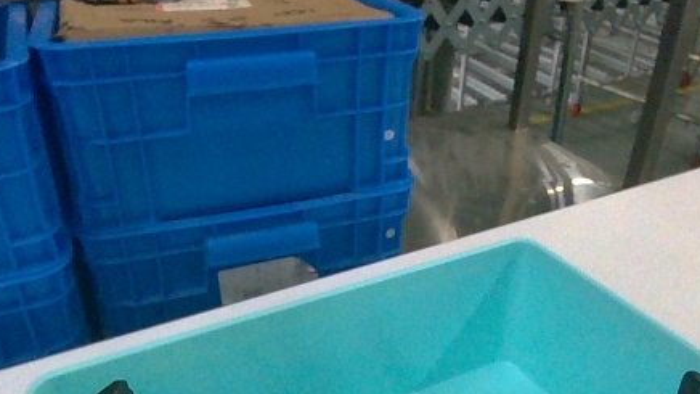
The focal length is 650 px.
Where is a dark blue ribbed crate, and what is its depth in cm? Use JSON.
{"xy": [183, 126], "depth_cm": 52.9}
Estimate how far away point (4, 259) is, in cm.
48.5
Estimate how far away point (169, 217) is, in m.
0.565
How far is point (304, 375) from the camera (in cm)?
39.2
